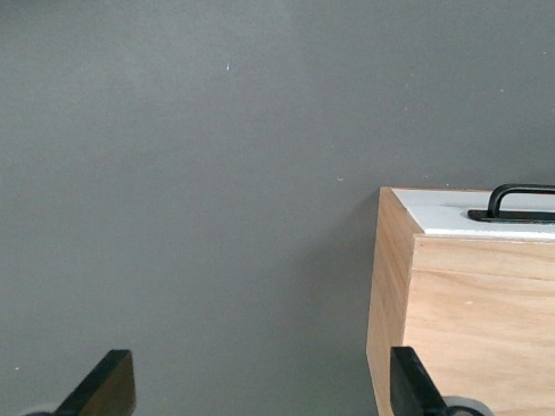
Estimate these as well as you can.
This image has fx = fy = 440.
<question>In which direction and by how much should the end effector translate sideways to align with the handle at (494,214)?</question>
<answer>Estimate: 21.1cm to the right.</answer>
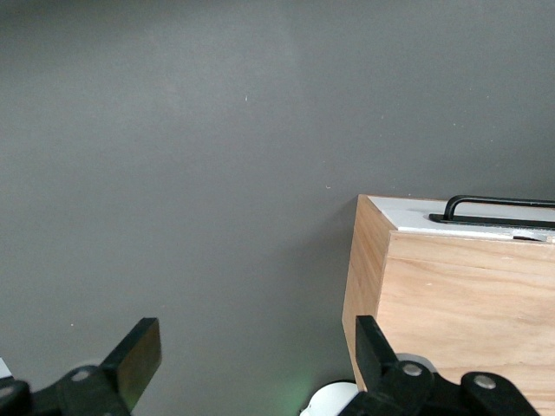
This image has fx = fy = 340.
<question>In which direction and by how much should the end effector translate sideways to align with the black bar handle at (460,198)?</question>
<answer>Estimate: 23.9cm to the right.</answer>
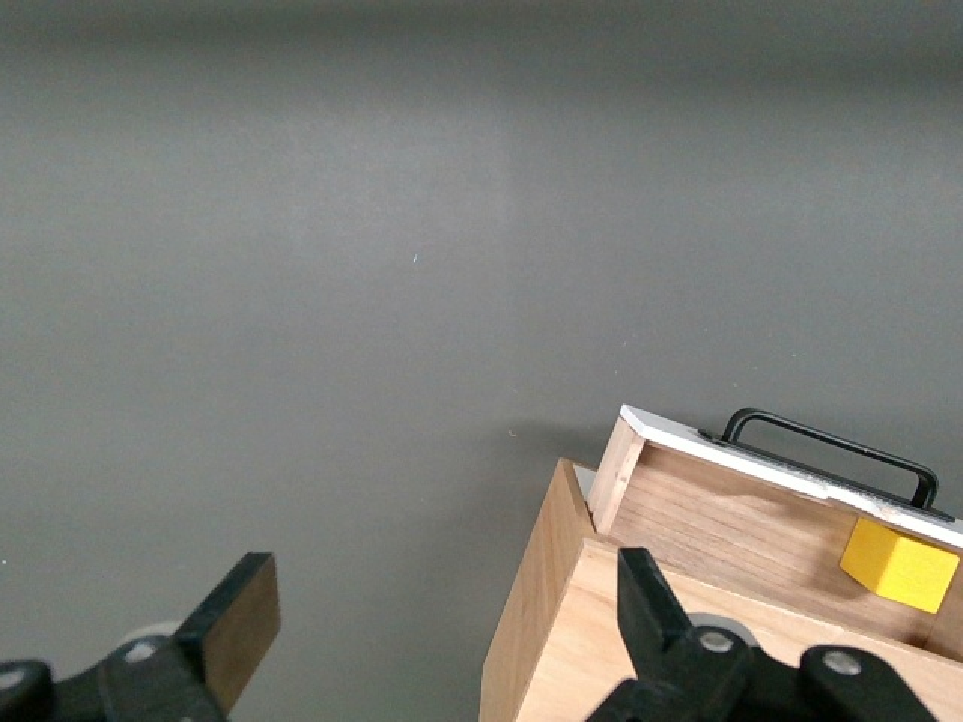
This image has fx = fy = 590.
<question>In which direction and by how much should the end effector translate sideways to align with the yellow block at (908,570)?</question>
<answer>Estimate: 33.6cm to the right.</answer>
